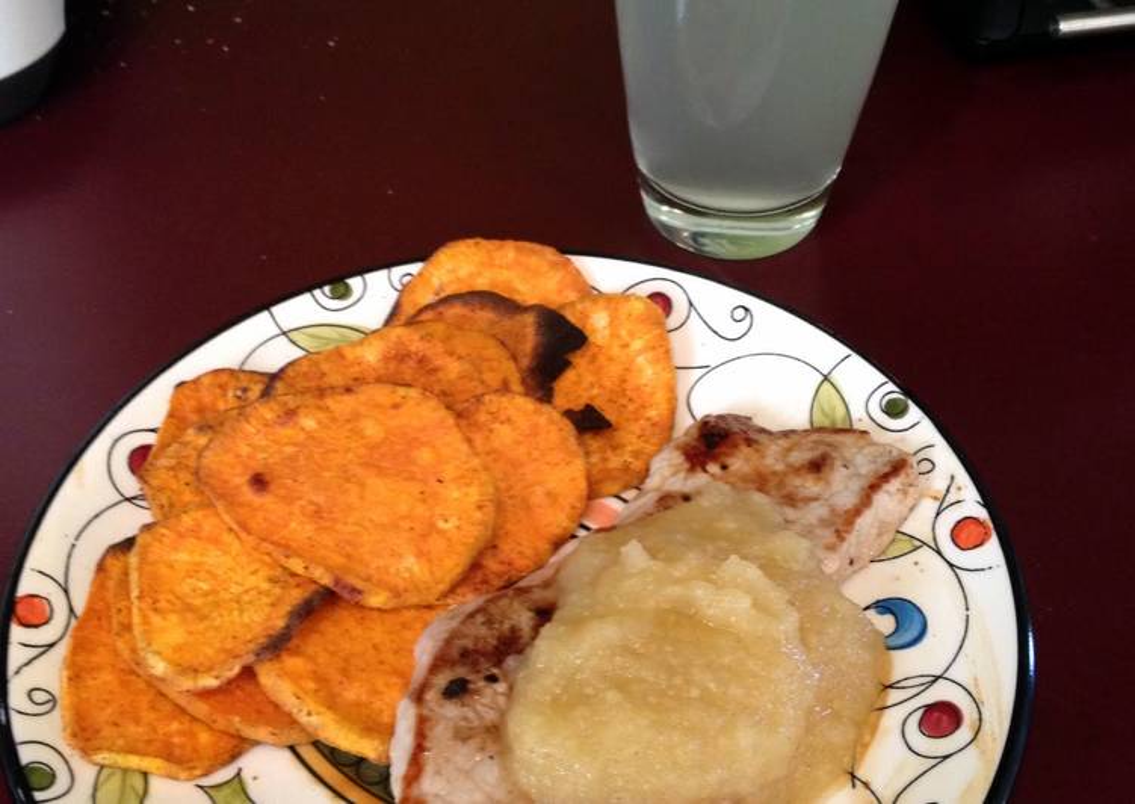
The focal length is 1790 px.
[INFO] the glass base seen at 730,224 vs the pile of sweet potato chip seen at 361,508 nearer: The pile of sweet potato chip.
[INFO] lens-to-kumara chip seen at 355,490 distance: 43.8 centimetres.
[INFO] viewer distance to the point at 239,177: 58.6 centimetres.
[INFO] Euclidean distance the kumara chip seen at 355,490 to the pile of sweet potato chip seen at 361,508: 0.5 centimetres.
[INFO] the point at 420,26 z-depth: 65.8 centimetres.
[INFO] distance from the point at 239,177 to the glass base seen at 730,224: 16.7 centimetres.
[INFO] distance from camera to the point at 192,102: 62.2 centimetres.
[INFO] distance camera to the point at 92,117: 61.0 centimetres.
